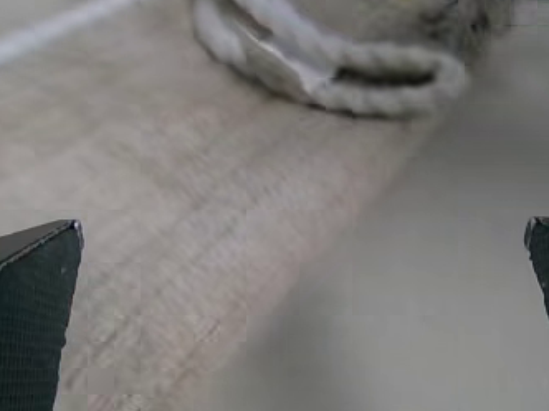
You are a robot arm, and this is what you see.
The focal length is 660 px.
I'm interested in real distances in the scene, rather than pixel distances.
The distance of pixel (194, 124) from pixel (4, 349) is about 11.6 cm.
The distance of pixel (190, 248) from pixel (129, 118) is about 4.7 cm.
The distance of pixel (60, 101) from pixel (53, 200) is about 3.9 cm.
